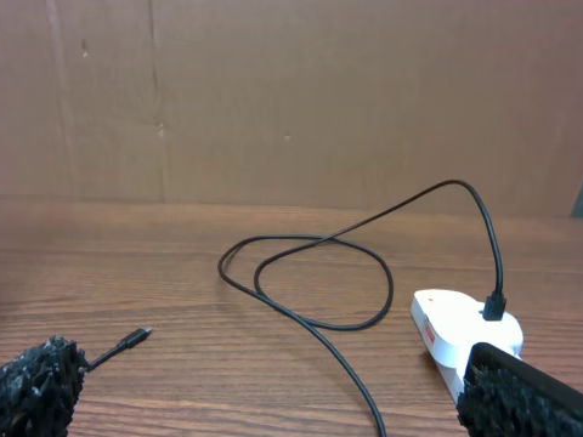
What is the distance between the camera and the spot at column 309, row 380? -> From the viewpoint of this photo, the spot at column 309, row 380 is 0.322 m away.
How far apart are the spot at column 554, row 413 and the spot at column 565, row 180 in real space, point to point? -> Going straight from the spot at column 554, row 413 to the spot at column 565, row 180 covers 0.680 m.
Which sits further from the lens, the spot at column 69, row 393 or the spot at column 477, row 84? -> For the spot at column 477, row 84 versus the spot at column 69, row 393, the deeper object is the spot at column 477, row 84.
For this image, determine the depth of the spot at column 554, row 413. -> From the lens, the spot at column 554, row 413 is about 0.068 m away.
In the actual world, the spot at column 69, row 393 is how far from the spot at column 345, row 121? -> Measured point to point, the spot at column 69, row 393 and the spot at column 345, row 121 are 0.540 m apart.
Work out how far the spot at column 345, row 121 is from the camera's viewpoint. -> Seen from the camera, the spot at column 345, row 121 lies at a depth of 0.580 m.
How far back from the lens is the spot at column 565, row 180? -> The depth of the spot at column 565, row 180 is 0.625 m.
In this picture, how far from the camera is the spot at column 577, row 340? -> In camera coordinates, the spot at column 577, row 340 has a depth of 0.383 m.
